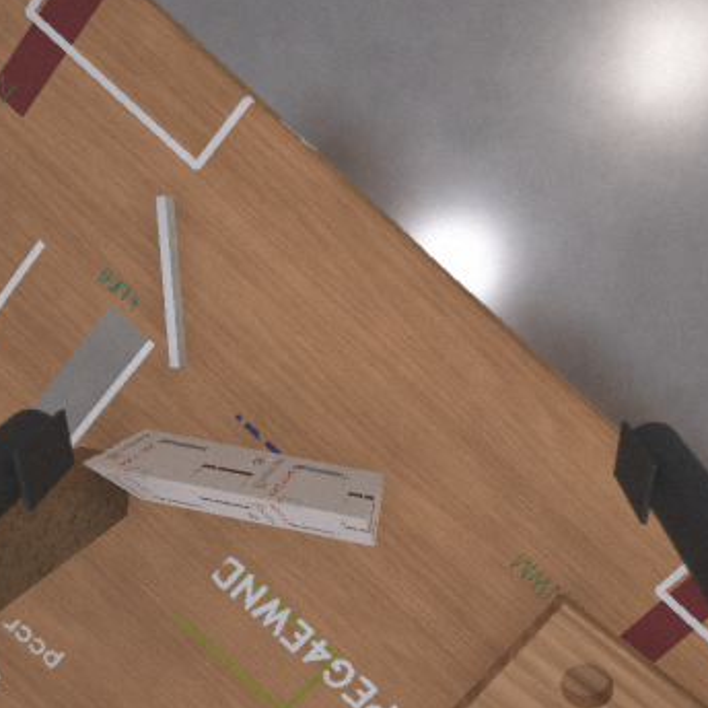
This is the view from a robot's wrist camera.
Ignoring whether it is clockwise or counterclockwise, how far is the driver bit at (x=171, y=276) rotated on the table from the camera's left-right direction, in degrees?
88

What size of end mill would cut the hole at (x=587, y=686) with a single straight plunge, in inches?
0.7

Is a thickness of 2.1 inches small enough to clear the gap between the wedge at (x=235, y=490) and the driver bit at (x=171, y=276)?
no

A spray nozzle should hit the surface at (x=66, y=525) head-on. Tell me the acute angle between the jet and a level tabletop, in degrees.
0

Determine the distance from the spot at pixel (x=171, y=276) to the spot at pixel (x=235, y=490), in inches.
3.2

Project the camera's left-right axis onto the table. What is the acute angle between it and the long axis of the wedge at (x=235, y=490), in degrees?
8

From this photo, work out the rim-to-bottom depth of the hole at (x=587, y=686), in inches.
0.3

